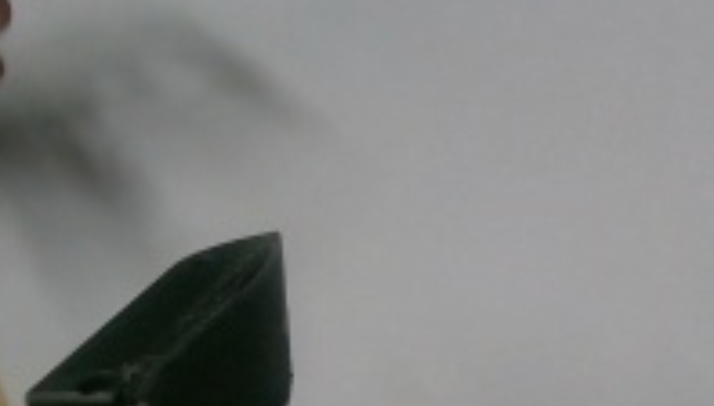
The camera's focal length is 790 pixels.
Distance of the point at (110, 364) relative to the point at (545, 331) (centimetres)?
About 19.8 centimetres.
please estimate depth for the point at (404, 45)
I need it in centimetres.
About 40.1 centimetres.
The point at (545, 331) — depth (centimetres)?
About 24.8 centimetres.
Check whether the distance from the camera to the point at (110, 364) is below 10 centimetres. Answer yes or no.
Yes.
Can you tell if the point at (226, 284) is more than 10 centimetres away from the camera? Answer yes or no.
No.
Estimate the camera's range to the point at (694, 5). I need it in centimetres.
About 38.6 centimetres.
